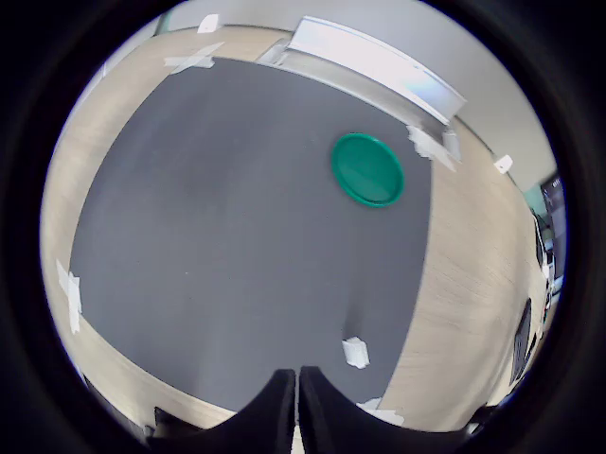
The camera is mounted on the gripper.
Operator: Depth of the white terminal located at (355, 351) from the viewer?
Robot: 20.4 centimeters
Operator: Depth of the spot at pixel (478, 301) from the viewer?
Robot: 28.5 centimeters
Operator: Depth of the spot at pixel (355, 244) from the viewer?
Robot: 24.7 centimeters
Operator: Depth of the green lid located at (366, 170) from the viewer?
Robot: 27.1 centimeters
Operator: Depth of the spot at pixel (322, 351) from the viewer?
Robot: 21.4 centimeters
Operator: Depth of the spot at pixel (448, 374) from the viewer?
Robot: 24.6 centimeters
